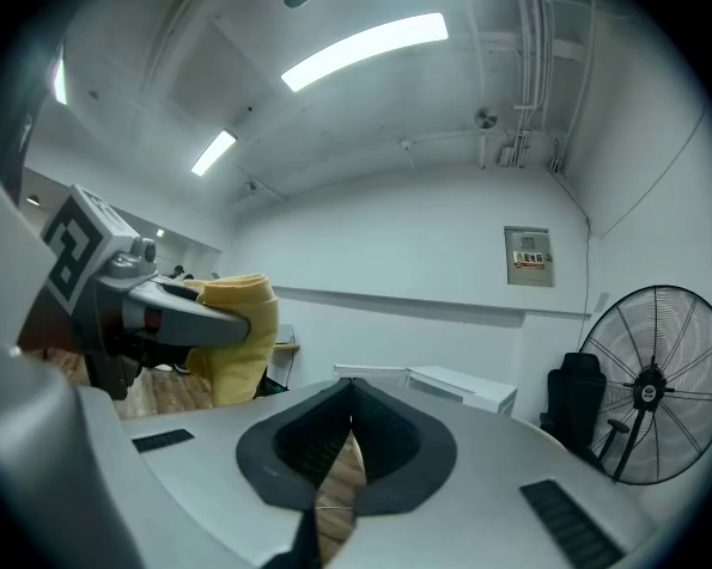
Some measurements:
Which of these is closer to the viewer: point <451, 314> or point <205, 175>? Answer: Point <451, 314>
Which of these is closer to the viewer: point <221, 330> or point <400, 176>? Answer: Point <221, 330>
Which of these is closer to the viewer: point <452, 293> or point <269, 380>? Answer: Point <452, 293>
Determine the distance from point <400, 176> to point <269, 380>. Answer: 3.15 m
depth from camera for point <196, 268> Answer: 3.10 m
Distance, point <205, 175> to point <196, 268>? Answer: 1.92 m
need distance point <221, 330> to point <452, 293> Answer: 1.62 m
